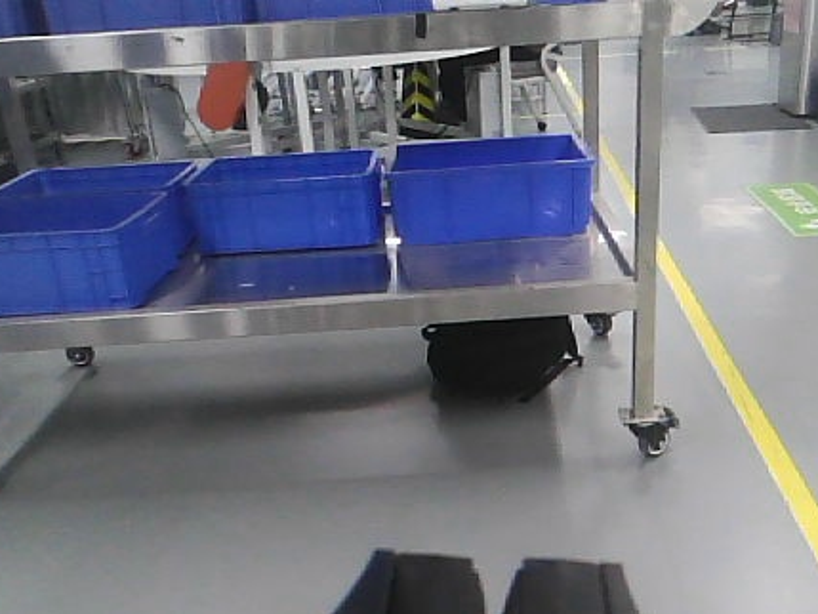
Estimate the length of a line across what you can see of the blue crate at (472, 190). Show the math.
Real size: about 43.2 cm
Opposite edges: (392, 195), (590, 183)
Size in the image = sqrt((590 - 392)^2 + (195 - 183)^2) = 198 px
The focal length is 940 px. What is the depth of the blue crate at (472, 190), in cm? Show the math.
Distance from the camera = focal length * real size / size in the image = 940 * 43.2 / 198 = 205.1 cm
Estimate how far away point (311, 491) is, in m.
1.90
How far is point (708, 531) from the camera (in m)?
1.71
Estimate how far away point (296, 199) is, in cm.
207.9
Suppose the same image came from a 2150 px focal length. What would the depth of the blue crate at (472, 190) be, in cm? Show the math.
Distance from the camera = focal length * real size / size in the image = 2150 * 43.2 / 198 = 469.1 cm
